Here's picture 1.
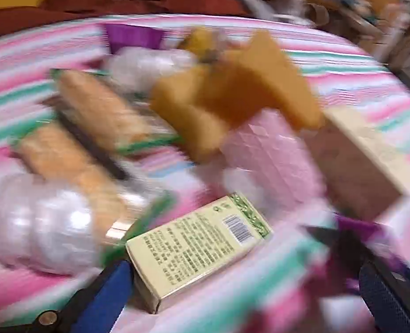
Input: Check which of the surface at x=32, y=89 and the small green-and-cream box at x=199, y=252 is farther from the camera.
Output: I'd go with the surface at x=32, y=89.
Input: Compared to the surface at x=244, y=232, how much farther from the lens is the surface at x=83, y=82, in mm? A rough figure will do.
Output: 43 mm farther.
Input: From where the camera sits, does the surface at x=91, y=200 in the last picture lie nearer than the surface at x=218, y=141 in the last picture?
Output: yes
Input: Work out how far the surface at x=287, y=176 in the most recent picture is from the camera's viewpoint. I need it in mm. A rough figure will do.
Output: Approximately 167 mm.
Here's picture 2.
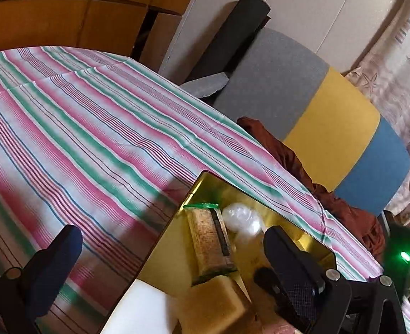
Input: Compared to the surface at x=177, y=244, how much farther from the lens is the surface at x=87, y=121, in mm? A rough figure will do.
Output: Looks like 69 mm.
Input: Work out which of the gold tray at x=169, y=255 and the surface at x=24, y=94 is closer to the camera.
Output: I'd say the gold tray at x=169, y=255.
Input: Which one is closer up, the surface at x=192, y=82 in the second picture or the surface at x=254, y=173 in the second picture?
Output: The surface at x=254, y=173 in the second picture sits closer.
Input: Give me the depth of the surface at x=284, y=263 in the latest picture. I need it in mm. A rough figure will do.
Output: 89 mm or so.
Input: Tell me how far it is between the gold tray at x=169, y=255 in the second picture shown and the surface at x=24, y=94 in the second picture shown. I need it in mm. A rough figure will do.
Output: Roughly 377 mm.
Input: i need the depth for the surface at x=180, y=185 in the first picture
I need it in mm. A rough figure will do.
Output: Its depth is about 181 mm.
